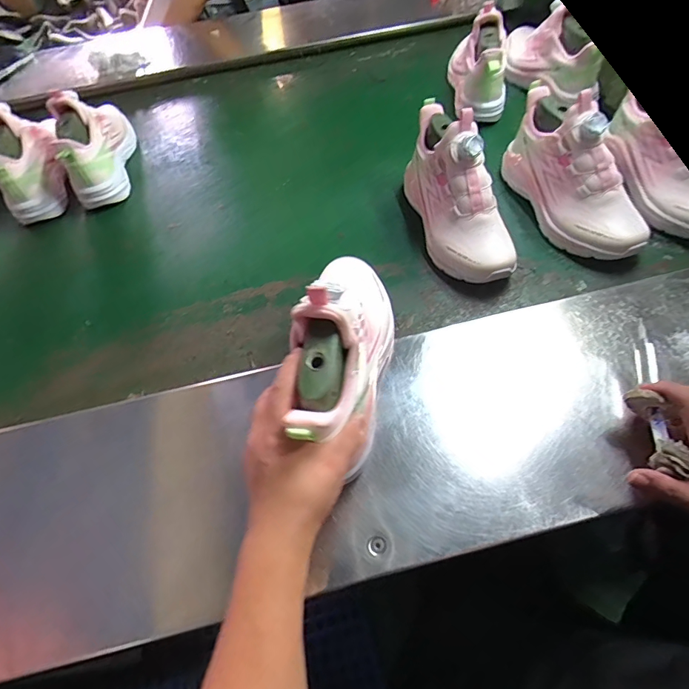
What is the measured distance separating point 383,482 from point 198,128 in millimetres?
795

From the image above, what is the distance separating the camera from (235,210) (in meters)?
0.72

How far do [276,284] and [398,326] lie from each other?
0.607 ft

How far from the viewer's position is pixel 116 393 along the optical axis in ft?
1.71

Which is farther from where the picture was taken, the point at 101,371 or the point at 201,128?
the point at 201,128

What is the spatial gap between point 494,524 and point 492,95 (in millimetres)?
716

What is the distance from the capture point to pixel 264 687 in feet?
0.85

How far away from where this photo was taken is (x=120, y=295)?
61.7 centimetres

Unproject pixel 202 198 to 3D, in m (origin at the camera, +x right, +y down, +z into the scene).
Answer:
(-0.243, -0.249, 0.724)

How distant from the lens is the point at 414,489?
40.4cm

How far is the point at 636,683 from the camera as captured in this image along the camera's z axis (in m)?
0.26

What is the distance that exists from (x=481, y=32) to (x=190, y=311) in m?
0.66

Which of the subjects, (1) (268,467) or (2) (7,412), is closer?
(1) (268,467)

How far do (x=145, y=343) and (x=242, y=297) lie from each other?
0.14 meters

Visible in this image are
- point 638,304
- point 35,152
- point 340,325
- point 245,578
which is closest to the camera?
point 245,578

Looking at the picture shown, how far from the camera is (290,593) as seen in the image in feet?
0.97

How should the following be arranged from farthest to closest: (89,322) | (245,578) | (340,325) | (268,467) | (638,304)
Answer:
1. (89,322)
2. (638,304)
3. (340,325)
4. (268,467)
5. (245,578)

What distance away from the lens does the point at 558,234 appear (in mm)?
597

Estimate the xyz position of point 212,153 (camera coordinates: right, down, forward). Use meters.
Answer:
(-0.254, -0.366, 0.812)

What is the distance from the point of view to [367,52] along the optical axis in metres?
0.95

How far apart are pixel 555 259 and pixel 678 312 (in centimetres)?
15.8

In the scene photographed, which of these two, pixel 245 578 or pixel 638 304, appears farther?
pixel 638 304

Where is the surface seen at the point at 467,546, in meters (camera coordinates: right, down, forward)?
(0.109, 0.179, 0.376)
